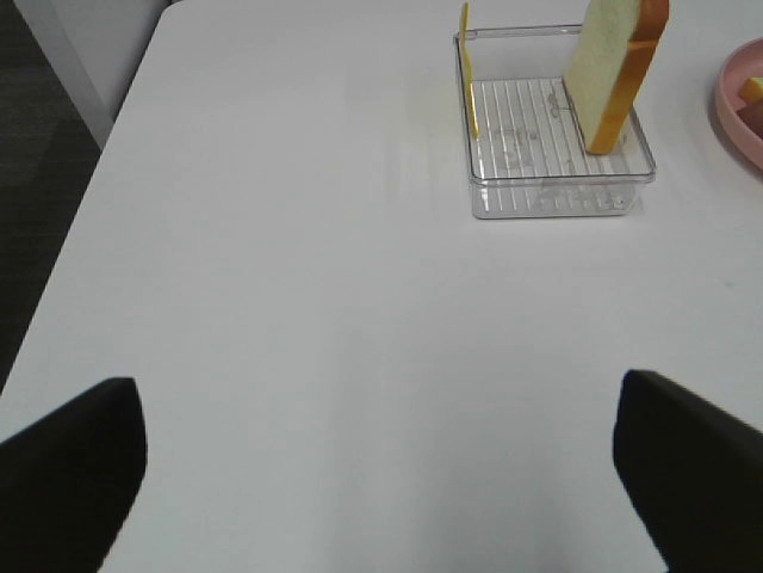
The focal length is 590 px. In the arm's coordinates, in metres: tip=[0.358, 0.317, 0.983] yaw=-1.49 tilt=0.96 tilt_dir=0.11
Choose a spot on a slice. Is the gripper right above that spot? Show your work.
Slice: pixel (621, 32)
Going straight down, the gripper lands at: (388, 569)
Offset right in the picture ~ 0.175 m
Offset up in the picture ~ 0.341 m
Picture right, in the arm's axes = (cos(yaw), sin(yaw)) = (cos(-1.49), sin(-1.49)) = (0.081, -0.997)
Picture up, in the arm's axes = (-sin(yaw), cos(yaw)) = (0.997, 0.081)
Move = offset right * picture right + offset up * picture up = 0.175 * (0.081, -0.997) + 0.341 * (0.997, 0.081) = (0.354, -0.147) m
Target = tip + move = (0.358, 0.317) + (0.354, -0.147) = (0.712, 0.170) m
Distance to move = sqrt(0.354**2 + (-0.147)**2) = 0.383 m
Lined up (within 0.02 m)? 0.383 >= 0.02, so no
